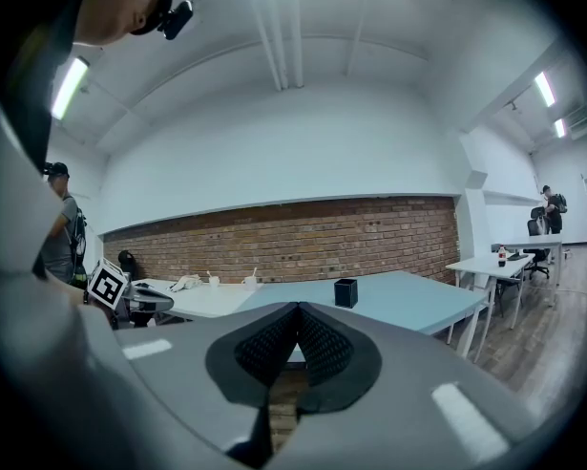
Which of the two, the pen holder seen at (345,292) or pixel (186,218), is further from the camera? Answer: Pixel (186,218).
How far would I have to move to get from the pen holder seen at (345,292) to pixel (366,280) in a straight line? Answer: About 450mm.
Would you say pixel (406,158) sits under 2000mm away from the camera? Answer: Yep.
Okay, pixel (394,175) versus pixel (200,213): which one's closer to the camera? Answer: Pixel (394,175).
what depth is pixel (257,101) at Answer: About 1152mm.
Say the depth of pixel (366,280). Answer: About 942mm.
